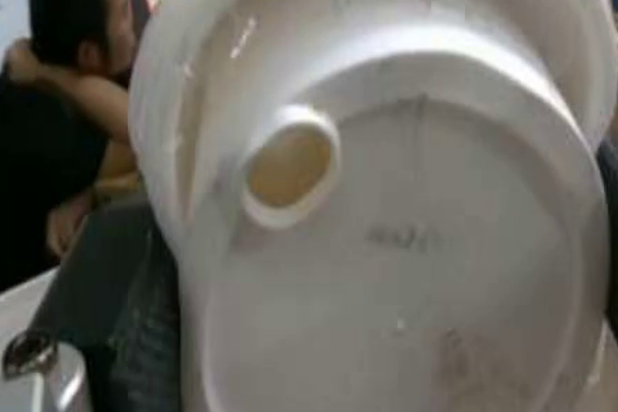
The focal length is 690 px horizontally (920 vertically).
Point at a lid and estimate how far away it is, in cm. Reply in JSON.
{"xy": [388, 214], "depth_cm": 9.7}
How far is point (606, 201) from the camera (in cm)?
10.3
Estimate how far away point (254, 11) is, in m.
0.101
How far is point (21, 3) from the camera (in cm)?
253.2
